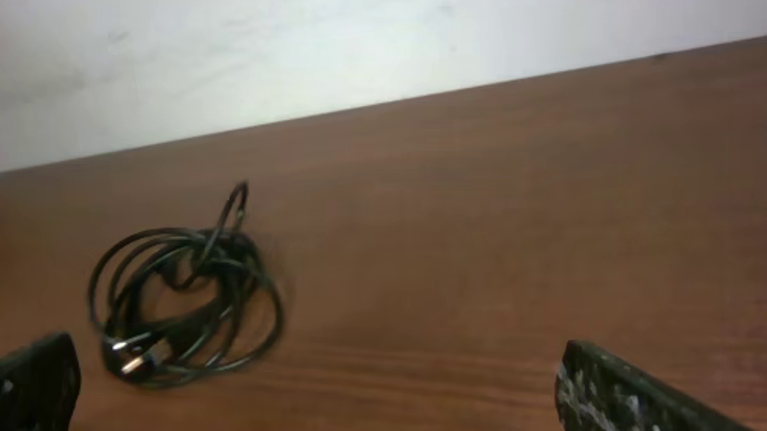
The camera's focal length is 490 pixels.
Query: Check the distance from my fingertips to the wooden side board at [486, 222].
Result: 31.1 cm
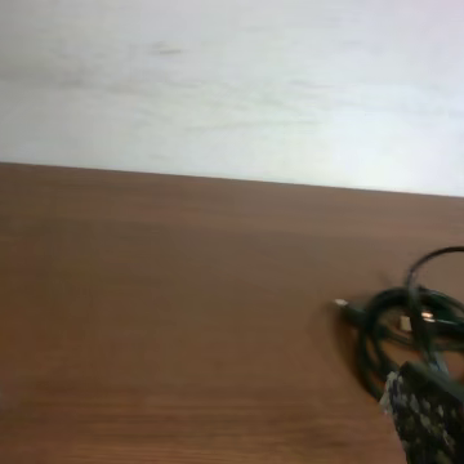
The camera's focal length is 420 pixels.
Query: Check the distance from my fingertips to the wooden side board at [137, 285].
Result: 30.5 cm
